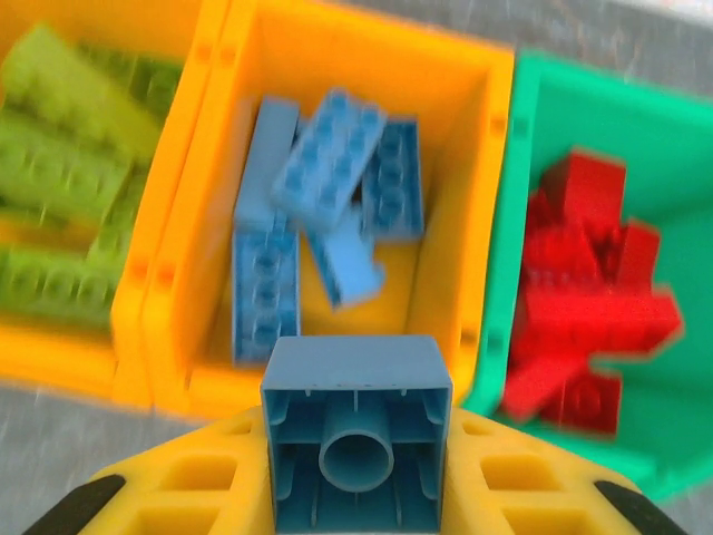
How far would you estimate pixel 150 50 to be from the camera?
21.4 centimetres

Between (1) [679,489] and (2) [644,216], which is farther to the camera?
(2) [644,216]

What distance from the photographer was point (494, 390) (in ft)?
0.529

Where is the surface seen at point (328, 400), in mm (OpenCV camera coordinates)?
(-4, 22, 74)

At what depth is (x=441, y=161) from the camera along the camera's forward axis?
229 mm

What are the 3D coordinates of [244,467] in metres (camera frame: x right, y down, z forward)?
(-0.017, 0.031, 0.068)

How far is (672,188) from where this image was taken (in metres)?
0.226

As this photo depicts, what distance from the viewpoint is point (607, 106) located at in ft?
0.633

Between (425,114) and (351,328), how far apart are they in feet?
0.381

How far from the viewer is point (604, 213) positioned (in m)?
0.226

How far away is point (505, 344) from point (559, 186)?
0.113m

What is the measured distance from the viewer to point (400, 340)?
0.083m

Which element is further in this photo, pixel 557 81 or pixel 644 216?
pixel 644 216

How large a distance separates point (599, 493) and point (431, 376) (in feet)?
0.090

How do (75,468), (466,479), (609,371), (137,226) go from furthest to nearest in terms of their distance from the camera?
1. (609,371)
2. (75,468)
3. (137,226)
4. (466,479)

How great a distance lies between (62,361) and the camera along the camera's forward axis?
17.8 centimetres

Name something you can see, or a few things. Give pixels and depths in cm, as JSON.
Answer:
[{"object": "green bin", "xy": [515, 223], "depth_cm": 17.2}]

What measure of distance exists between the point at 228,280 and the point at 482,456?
18.1 cm
